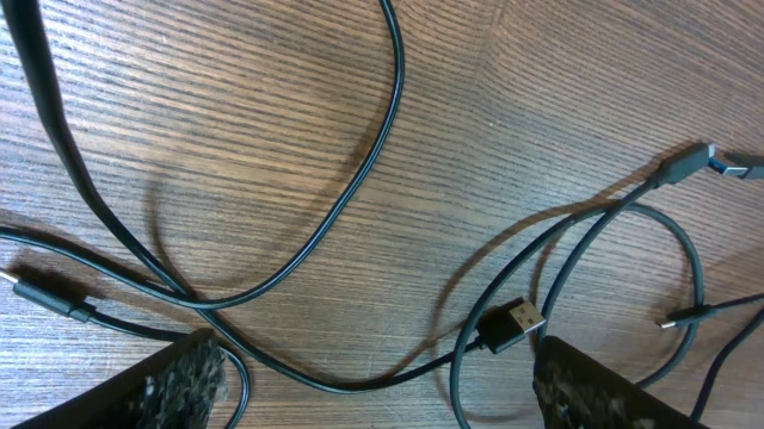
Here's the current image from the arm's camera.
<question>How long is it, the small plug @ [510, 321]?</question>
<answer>about 3.0 cm</answer>
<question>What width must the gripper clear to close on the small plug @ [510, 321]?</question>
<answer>about 1.6 cm</answer>
